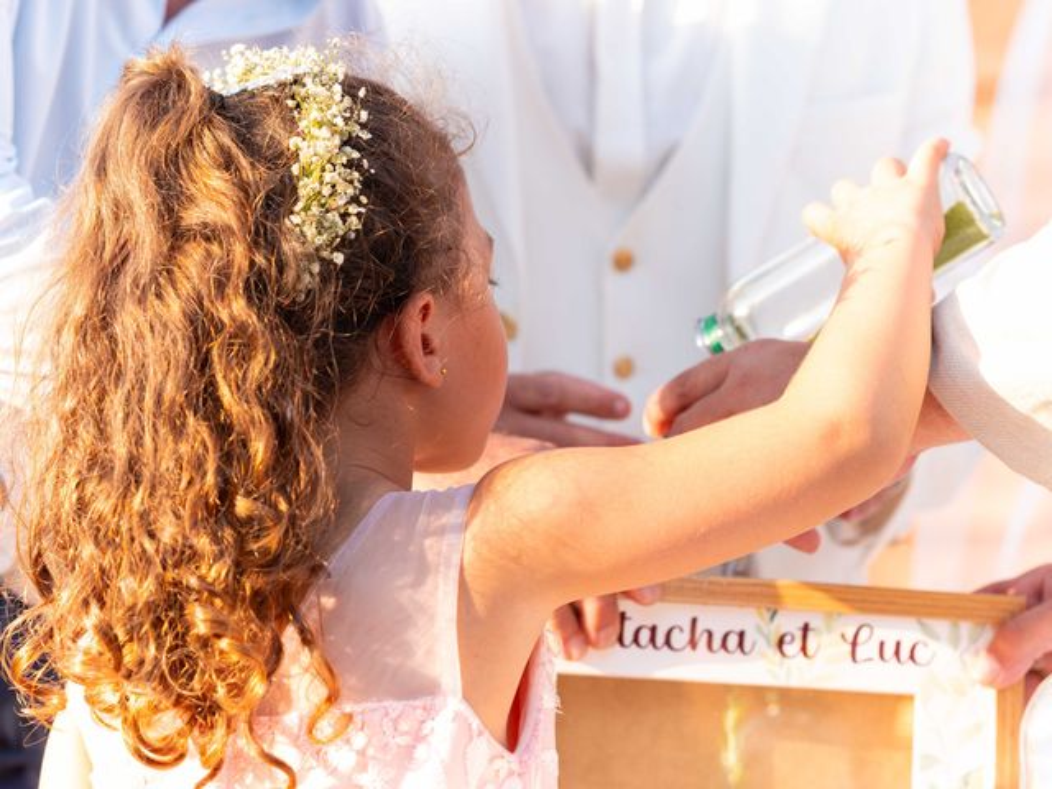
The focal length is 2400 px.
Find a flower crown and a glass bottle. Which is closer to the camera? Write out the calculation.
Flower crown: at (311, 138), depth ~ 117.7 cm
Glass bottle: at (821, 268), depth ~ 158.1 cm
Compare the depths: 117.7 < 158.1
Answer: flower crown
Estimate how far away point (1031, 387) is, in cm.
121.6
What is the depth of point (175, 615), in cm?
114.3
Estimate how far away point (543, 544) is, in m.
1.153
